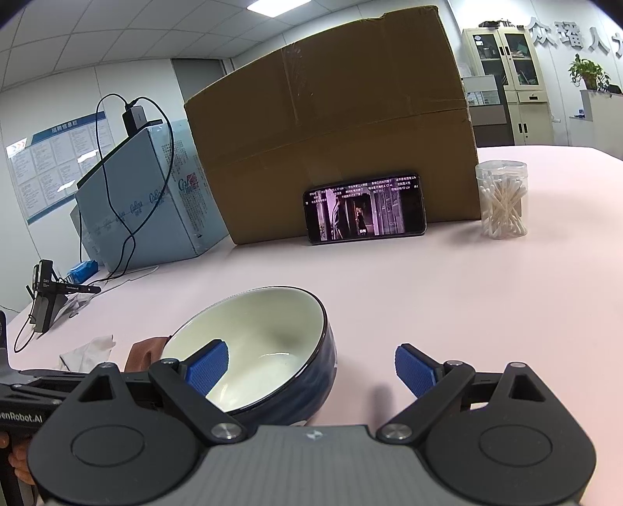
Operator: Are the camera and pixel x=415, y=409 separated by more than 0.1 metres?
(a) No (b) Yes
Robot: a
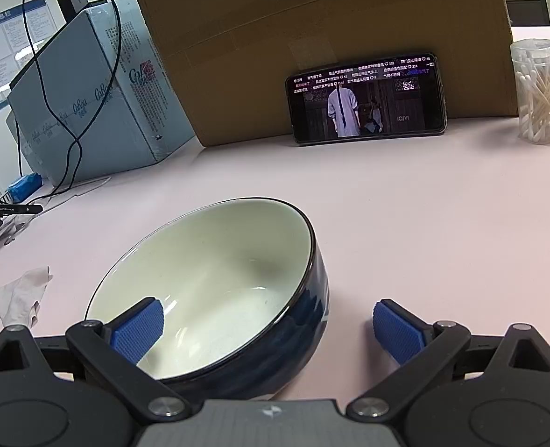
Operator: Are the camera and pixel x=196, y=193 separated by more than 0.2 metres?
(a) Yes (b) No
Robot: a
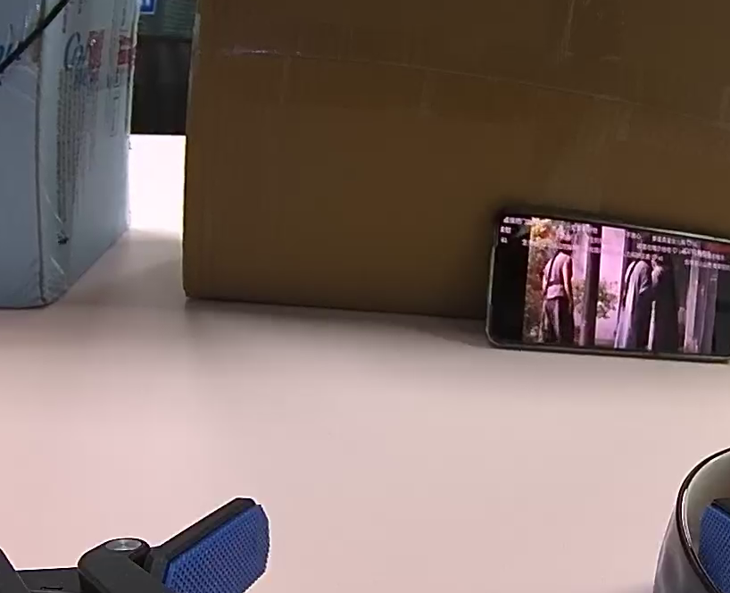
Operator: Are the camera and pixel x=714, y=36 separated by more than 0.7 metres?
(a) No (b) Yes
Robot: a
